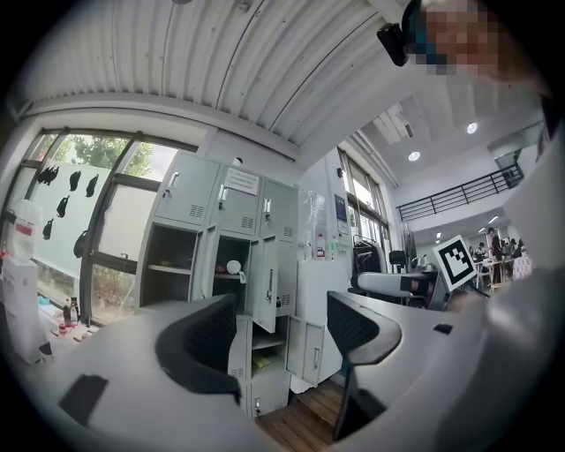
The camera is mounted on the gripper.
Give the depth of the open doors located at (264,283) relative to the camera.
I'd estimate 581 mm.
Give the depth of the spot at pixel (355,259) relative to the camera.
I'd estimate 1964 mm.
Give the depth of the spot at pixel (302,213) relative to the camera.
I'd estimate 1119 mm.
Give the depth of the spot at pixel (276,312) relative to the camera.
I'd estimate 728 mm.
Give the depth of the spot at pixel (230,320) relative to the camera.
I'd estimate 75 mm.
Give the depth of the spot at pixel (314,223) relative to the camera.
I'd estimate 1146 mm.
